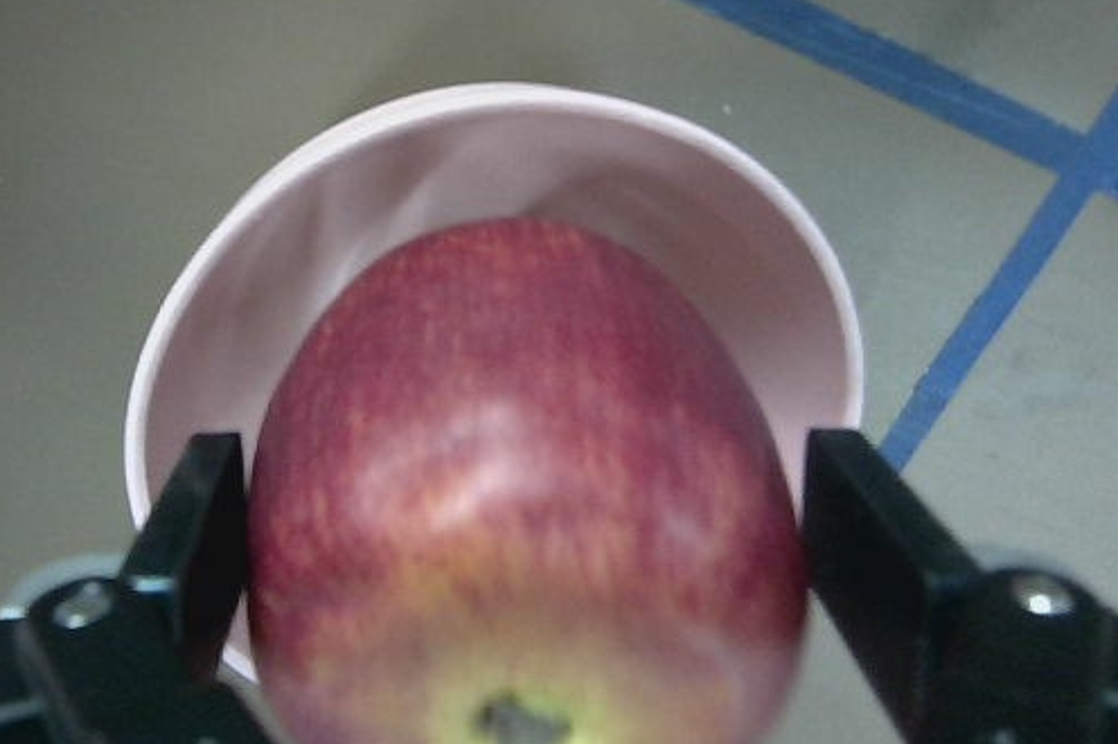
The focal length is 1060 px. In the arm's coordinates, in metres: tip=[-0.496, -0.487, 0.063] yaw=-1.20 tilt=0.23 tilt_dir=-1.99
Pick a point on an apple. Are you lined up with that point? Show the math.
Apple: pixel (528, 472)
Going straight down, the gripper lands at: (520, 475)
Error right in the picture ~ -0.005 m
Error up in the picture ~ 0.021 m
Picture right, in the arm's axes = (cos(yaw), sin(yaw)) = (cos(-1.20), sin(-1.20)) = (0.362, -0.932)
Picture up, in the arm's axes = (-sin(yaw), cos(yaw)) = (0.932, 0.362)
Move = error right * picture right + error up * picture up = -0.005 * (0.362, -0.932) + 0.021 * (0.932, 0.362) = (0.018, 0.012) m
New position = tip + move = (-0.496, -0.487) + (0.018, 0.012) = (-0.478, -0.475) m
Distance to move = sqrt(0.018**2 + 0.012**2) = 0.022 m
Lined up (within 0.02 m)? 0.022 >= 0.02, so no
